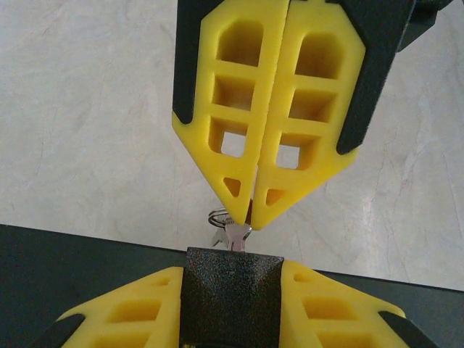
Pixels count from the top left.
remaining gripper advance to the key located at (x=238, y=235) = 1.0 cm
